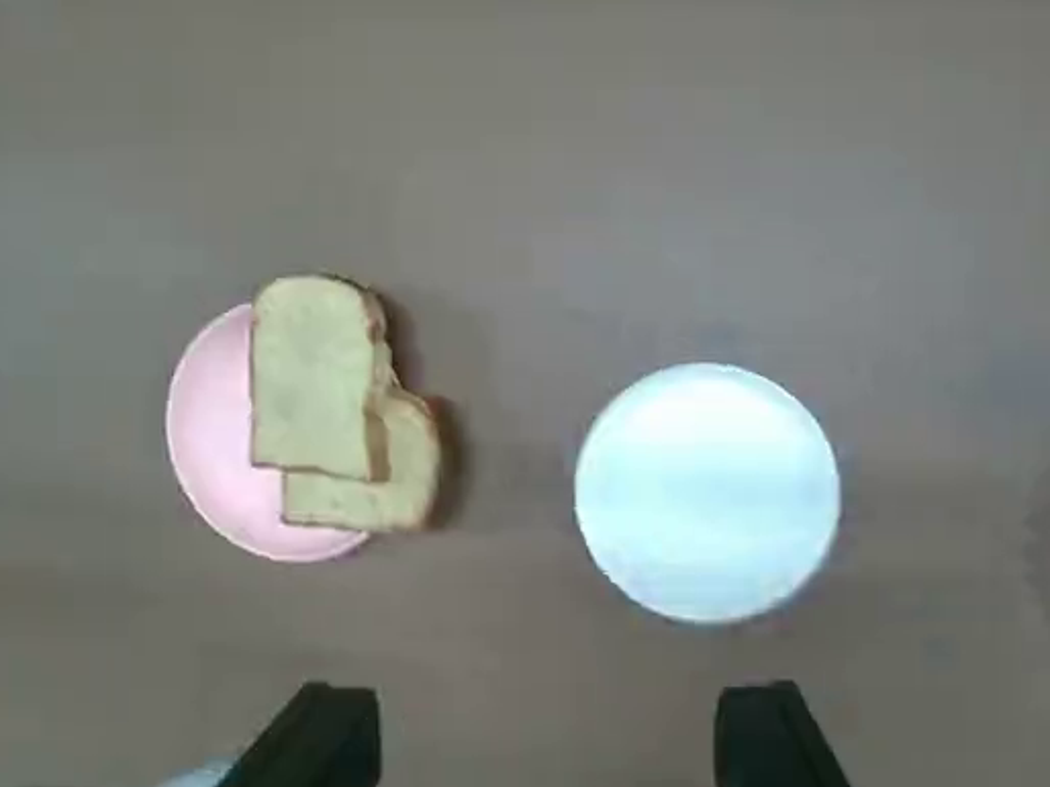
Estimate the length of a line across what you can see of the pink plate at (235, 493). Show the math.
True size ~ 18.5 cm
Edge pixels: (189, 345), (300, 561)
Apparent size = sqrt((300 - 189)**2 + (561 - 345)**2) = 243 px
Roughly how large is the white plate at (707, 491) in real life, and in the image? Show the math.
True size ~ 18.5 cm
Edge pixels: (577, 493), (838, 493)
Apparent size = 838 - 577 = 261 px
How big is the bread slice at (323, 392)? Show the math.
True size ~ 13.9 cm
Edge pixels: (323, 276), (323, 471)
Apparent size = 471 - 276 = 195 px
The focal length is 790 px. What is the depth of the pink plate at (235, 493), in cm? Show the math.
Distance from the camera = focal length * true size / apparent size = 790 * 18.5 / 243 = 60.1 cm
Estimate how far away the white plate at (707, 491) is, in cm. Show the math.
Distance from the camera = focal length * true size / apparent size = 790 * 18.5 / 261 = 56.0 cm
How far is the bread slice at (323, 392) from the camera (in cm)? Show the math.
Distance from the camera = focal length * true size / apparent size = 790 * 13.9 / 195 = 56.3 cm
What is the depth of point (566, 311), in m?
0.58
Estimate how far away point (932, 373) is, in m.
0.55
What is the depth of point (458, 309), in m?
0.59
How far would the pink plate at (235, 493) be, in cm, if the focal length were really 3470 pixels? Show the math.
Distance from the camera = focal length * true size / apparent size = 3470 * 18.5 / 243 = 264.2 cm
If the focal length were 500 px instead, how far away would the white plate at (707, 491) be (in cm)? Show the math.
Distance from the camera = focal length * true size / apparent size = 500 * 18.5 / 261 = 35.4 cm
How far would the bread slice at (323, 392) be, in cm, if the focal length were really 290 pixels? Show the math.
Distance from the camera = focal length * true size / apparent size = 290 * 13.9 / 195 = 20.7 cm
